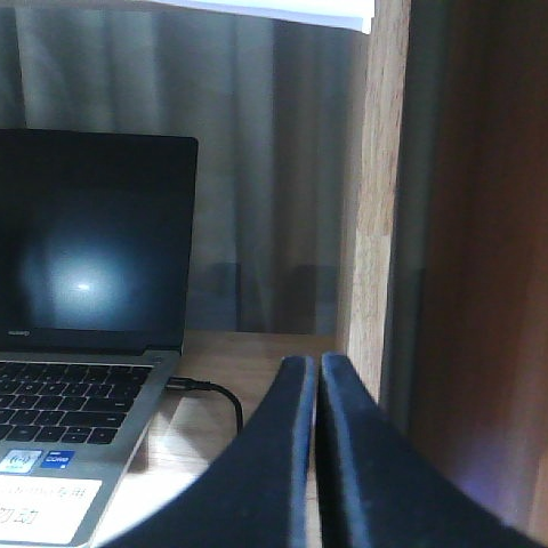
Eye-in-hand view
Suppose the keyboard @ (x=2, y=400) gets flicked horizontally so it crosses the whole picture before leaving. Does it go left or right?
Answer:
Right.
If this photo were printed on thin paper and viewed from the printed side, on which side would the paper @ (x=15, y=508) be: left or right?
Answer:
Left.
